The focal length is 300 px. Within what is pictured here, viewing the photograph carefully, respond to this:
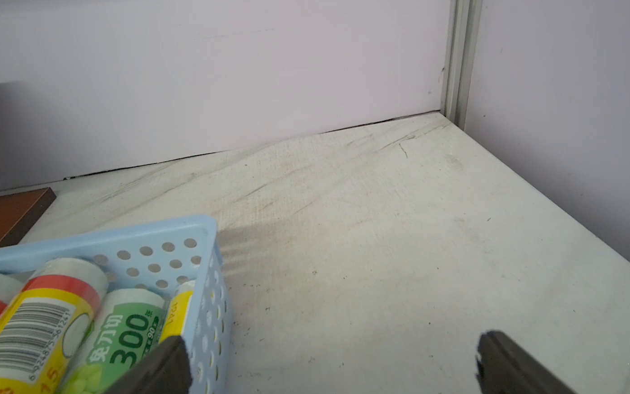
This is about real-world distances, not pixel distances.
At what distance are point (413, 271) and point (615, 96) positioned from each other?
23.6 centimetres

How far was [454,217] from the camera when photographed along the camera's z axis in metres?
0.309

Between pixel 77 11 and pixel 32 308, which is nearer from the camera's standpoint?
pixel 32 308

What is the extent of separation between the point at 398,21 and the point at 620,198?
323 millimetres

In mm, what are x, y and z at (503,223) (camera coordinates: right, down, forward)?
(189, 24, 294)

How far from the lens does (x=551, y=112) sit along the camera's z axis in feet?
1.057

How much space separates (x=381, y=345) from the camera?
22.0 cm

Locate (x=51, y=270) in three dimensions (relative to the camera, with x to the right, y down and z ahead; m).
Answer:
(-0.160, 0.041, 0.196)

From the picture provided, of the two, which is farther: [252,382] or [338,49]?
[338,49]

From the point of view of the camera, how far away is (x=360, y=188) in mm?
363

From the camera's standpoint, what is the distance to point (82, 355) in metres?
0.188

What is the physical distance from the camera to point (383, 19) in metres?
0.409

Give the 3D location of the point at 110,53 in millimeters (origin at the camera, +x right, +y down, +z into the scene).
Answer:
(-251, -166, 376)

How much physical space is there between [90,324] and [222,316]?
0.077 meters

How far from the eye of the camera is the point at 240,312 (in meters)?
0.255

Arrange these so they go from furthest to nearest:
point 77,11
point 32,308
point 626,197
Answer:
point 77,11 > point 626,197 > point 32,308

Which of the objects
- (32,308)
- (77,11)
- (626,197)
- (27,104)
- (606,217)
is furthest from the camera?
(27,104)

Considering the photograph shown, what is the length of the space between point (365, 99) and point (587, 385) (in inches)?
15.31

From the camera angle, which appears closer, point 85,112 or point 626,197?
point 626,197

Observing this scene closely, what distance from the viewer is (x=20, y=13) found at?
343 millimetres

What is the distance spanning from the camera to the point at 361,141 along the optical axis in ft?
1.488

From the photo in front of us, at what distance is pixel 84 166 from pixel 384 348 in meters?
0.461

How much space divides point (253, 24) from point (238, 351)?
350 mm
